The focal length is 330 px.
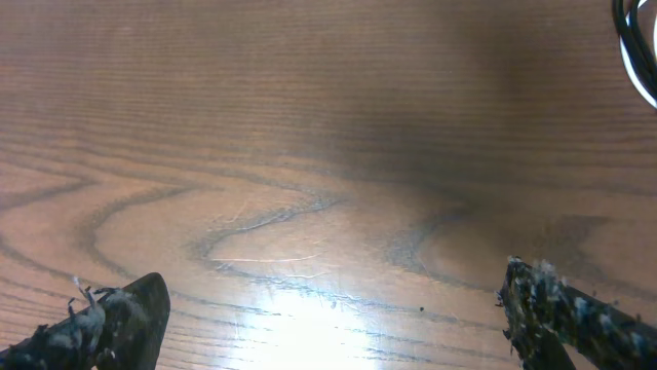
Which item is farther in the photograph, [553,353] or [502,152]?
[502,152]

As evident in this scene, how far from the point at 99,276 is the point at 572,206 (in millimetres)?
327

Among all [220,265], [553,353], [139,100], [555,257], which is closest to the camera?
[553,353]

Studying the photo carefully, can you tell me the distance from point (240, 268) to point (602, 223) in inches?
9.06

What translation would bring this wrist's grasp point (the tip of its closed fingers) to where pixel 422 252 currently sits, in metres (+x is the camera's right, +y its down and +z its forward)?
(0.062, 0.009, 0.118)

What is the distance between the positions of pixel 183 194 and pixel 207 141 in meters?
0.04

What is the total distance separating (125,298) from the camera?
7.6 centimetres

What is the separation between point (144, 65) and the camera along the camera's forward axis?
0.26m

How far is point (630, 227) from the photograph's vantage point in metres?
0.20

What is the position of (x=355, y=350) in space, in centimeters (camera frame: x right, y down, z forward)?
(1.9, 10.7, 21.1)

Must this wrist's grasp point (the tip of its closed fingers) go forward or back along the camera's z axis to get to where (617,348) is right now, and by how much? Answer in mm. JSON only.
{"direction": "back", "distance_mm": 33}

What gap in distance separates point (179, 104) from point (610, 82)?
295 mm

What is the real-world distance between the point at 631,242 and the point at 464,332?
112 mm

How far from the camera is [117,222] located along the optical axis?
0.813 feet

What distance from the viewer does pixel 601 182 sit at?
0.20m

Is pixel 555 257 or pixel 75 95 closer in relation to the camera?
pixel 555 257

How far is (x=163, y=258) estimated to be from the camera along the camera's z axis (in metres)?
0.24

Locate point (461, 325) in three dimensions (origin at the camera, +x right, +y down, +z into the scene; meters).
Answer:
(0.084, 0.087, 0.204)

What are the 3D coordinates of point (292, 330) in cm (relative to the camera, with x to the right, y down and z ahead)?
(-2.2, 9.7, 21.9)

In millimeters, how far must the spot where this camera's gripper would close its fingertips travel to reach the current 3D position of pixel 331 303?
130

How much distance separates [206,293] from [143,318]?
0.519ft

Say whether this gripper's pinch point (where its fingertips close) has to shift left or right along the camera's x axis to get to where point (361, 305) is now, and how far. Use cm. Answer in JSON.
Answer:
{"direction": "right", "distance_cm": 2.4}

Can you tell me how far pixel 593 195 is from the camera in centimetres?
20.2

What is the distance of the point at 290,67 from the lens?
0.796 ft

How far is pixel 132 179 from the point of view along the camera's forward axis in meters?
0.25

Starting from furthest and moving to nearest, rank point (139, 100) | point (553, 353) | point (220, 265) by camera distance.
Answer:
point (139, 100), point (220, 265), point (553, 353)
